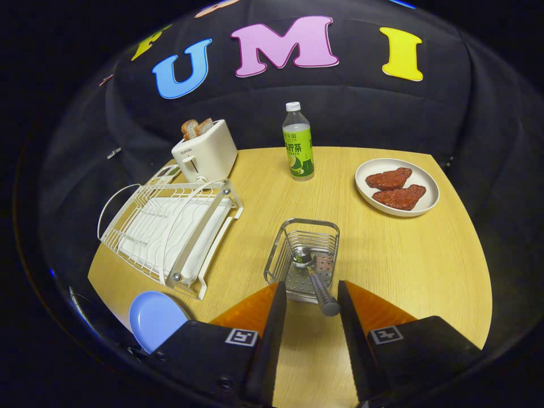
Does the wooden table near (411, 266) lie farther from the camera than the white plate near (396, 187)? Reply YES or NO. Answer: NO
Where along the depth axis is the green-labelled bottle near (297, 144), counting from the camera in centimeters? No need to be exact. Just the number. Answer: 39
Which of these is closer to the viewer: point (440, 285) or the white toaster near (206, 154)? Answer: point (440, 285)
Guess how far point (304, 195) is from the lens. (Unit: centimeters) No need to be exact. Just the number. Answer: 41
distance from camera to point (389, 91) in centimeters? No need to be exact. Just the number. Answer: 43
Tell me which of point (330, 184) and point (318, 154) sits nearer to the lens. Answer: point (330, 184)
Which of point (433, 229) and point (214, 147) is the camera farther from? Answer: point (214, 147)
